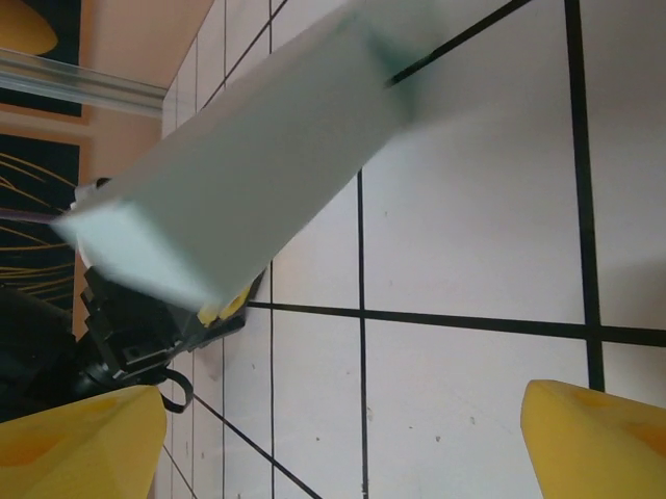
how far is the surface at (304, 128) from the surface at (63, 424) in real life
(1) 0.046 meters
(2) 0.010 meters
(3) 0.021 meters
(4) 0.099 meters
4
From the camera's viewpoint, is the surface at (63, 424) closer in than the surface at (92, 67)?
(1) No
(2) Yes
2
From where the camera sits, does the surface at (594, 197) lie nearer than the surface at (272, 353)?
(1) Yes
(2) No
1
